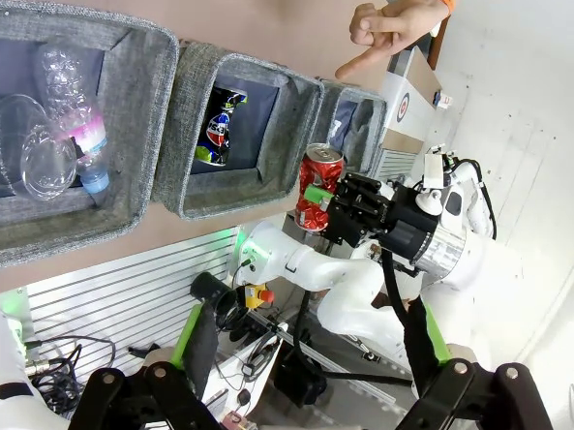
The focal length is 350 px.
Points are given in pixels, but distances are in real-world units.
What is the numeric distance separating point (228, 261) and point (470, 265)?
2.298 feet

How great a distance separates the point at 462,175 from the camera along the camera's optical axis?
1.743 metres

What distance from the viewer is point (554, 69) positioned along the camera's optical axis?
7.990 ft

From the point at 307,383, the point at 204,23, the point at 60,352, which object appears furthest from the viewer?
the point at 307,383

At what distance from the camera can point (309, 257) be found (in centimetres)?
96.4

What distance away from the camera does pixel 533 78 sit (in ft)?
8.535

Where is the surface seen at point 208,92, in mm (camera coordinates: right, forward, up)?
(-87, 368, 136)

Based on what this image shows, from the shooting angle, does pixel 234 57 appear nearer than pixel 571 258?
Yes

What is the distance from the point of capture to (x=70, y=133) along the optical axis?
282 mm

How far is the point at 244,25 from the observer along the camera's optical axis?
469 millimetres

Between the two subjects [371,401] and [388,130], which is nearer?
[388,130]

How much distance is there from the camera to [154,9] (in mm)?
340

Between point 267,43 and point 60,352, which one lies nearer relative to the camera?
point 267,43

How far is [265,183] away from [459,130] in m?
3.182

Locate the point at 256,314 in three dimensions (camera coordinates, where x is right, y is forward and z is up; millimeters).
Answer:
(-113, 1238, -360)

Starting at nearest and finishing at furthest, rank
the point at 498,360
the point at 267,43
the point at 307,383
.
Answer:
the point at 267,43
the point at 307,383
the point at 498,360

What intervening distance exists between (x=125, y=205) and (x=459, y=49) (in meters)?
3.678

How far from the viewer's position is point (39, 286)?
19.67 inches

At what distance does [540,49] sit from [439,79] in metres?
1.146

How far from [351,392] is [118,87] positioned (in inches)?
143.73

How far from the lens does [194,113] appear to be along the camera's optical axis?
38.0 cm

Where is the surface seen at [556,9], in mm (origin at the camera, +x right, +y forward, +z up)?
(2506, 2149, 1937)

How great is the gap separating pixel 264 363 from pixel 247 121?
1.020 m
